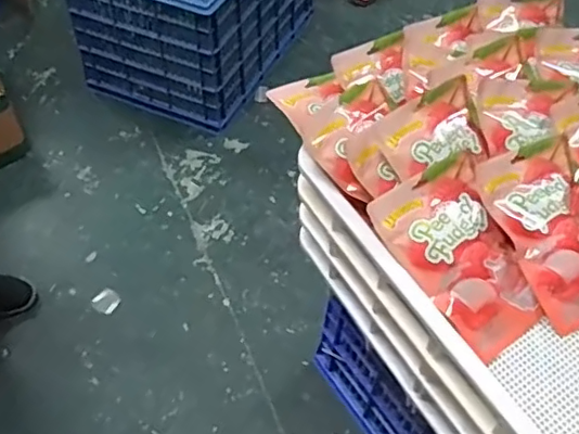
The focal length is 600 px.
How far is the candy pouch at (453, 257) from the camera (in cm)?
70.7
